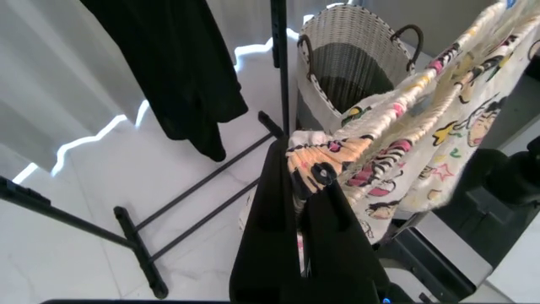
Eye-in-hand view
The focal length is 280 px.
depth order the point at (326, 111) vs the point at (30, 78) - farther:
The point at (30, 78).
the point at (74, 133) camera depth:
51.2 inches.
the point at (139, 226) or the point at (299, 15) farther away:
The point at (299, 15).
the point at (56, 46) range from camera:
40.7 inches.
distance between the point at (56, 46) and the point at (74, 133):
16.9 inches.
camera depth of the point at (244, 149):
47.3 inches.
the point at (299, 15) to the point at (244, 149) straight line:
34.6 inches.
